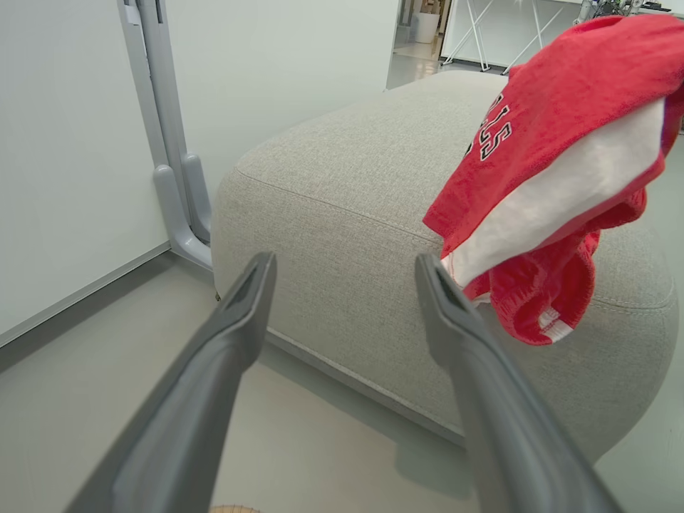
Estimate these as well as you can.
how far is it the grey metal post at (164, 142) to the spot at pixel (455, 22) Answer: distance from the grey metal post at (164, 142) to the spot at pixel (455, 22) is roughly 3423 millimetres
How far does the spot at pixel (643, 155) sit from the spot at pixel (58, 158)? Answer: The actual distance between the spot at pixel (58, 158) and the spot at pixel (643, 155) is close to 685 millimetres.
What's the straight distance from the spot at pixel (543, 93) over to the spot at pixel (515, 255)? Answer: The spot at pixel (515, 255) lies at a distance from the spot at pixel (543, 93) of about 97 millimetres.
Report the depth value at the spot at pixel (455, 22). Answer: The picture puts the spot at pixel (455, 22) at a depth of 3159 millimetres.
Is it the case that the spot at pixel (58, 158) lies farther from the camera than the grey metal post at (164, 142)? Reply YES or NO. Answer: NO.
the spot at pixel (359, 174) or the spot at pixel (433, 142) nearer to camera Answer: Between the spot at pixel (433, 142) and the spot at pixel (359, 174), the nearer to the camera turns out to be the spot at pixel (359, 174).
